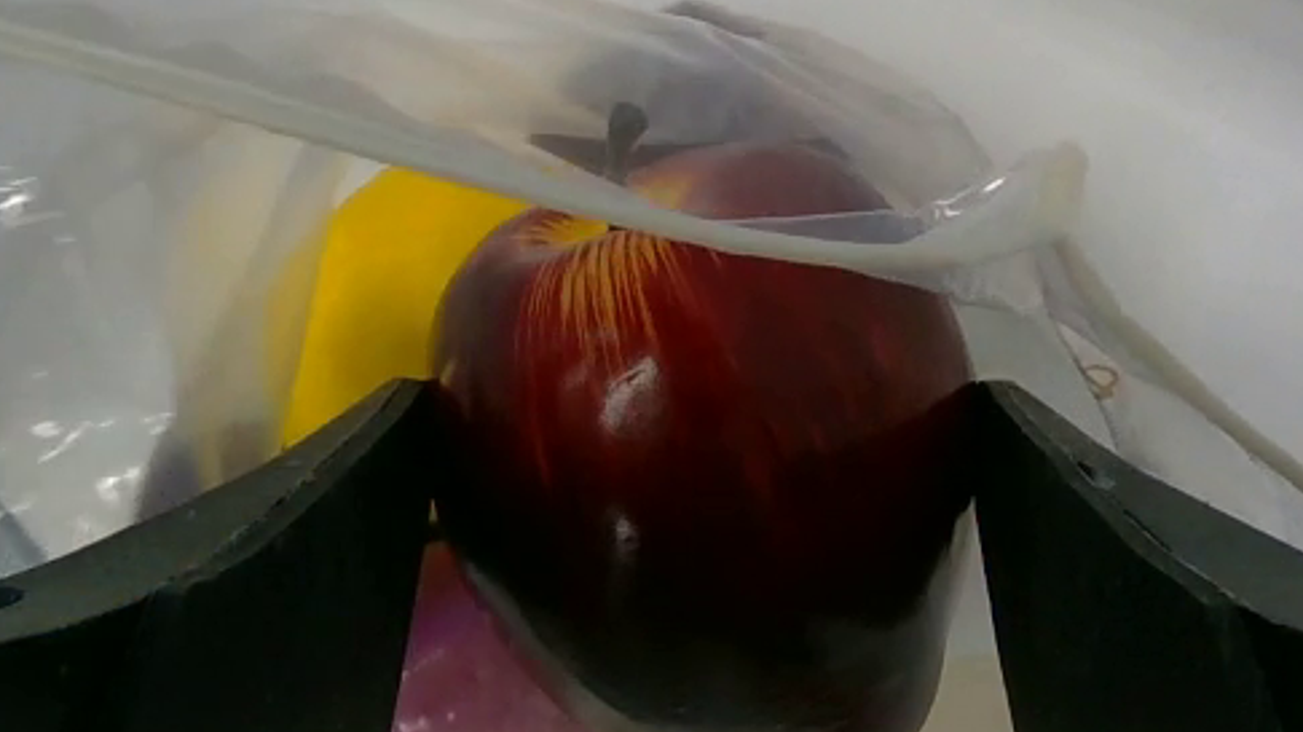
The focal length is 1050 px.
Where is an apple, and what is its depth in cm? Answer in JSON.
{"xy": [709, 492], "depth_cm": 11.5}
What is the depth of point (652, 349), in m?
0.117
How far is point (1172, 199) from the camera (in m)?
0.266
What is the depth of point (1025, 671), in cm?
12.2
